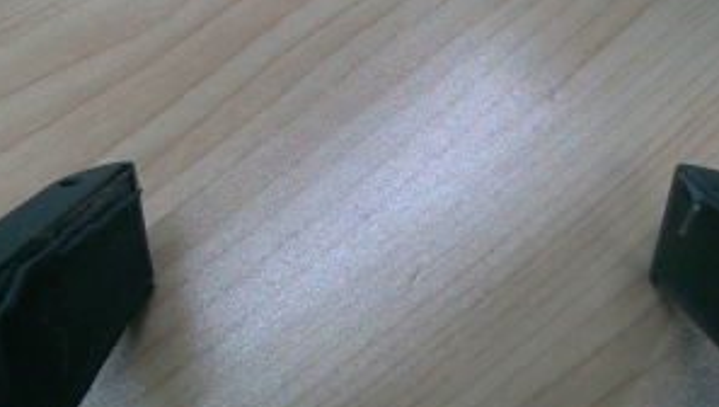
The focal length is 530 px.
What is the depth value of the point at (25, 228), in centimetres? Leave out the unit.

6.5

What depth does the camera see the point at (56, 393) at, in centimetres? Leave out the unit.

6.5

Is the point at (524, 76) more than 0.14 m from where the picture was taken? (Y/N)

N

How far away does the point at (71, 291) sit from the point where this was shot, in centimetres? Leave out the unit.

6.7

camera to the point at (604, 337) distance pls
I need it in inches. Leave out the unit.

3.7

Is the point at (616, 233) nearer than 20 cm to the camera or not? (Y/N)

Y

